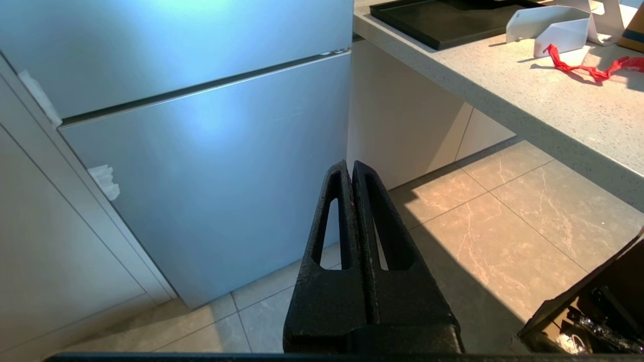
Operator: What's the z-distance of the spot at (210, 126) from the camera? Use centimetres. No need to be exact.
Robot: 74 cm.
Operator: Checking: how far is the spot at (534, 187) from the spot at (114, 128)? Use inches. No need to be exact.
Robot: 65 in.
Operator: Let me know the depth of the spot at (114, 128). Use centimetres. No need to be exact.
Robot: 64 cm.
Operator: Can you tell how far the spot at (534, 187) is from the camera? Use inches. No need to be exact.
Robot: 60 in.
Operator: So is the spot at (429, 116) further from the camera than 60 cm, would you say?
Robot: Yes.
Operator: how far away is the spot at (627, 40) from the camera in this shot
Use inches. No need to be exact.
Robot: 25 in.
